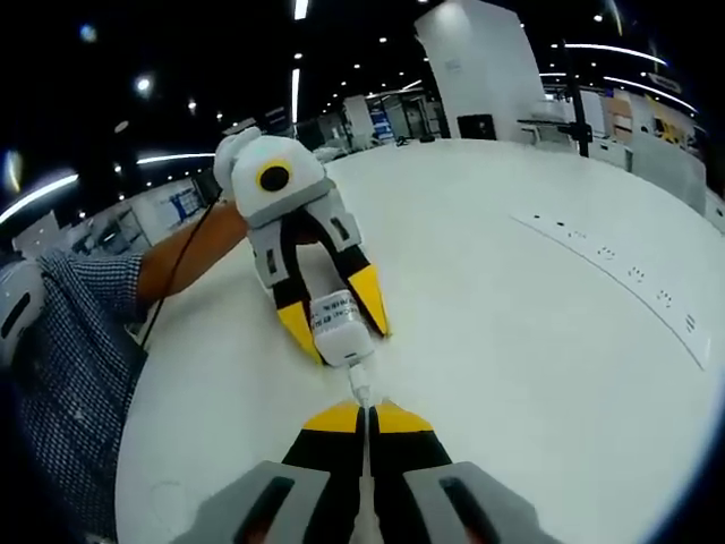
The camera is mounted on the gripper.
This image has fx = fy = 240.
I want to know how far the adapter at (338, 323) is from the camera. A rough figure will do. The camera is 14 centimeters from the adapter at (338, 323).
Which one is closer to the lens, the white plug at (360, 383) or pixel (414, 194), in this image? The white plug at (360, 383), by the look of it.
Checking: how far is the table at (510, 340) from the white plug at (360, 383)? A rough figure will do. Estimated: 10 centimeters.
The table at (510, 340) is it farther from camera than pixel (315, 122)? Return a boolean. False
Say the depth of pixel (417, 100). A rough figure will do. I'd say 457 centimeters.
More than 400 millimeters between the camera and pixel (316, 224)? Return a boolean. False
